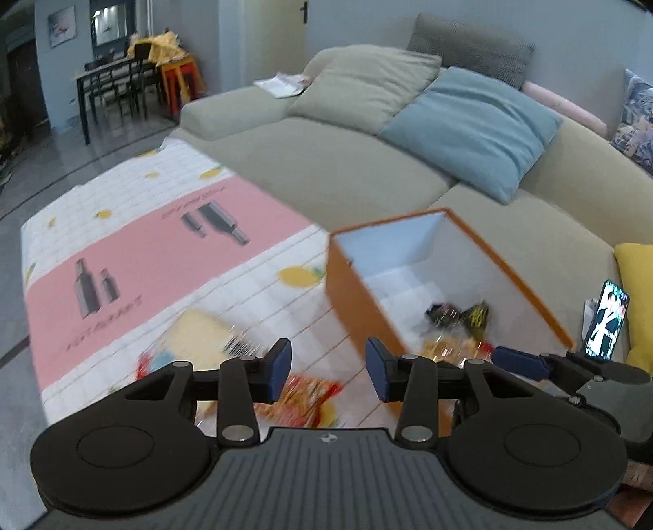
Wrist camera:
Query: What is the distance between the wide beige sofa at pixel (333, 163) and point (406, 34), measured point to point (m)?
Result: 0.845 m
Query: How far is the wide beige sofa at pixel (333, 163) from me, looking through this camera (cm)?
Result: 76.6 cm
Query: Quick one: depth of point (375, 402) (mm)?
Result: 351 mm
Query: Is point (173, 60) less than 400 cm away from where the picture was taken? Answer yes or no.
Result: yes
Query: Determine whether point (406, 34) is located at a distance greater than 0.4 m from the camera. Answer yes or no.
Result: yes
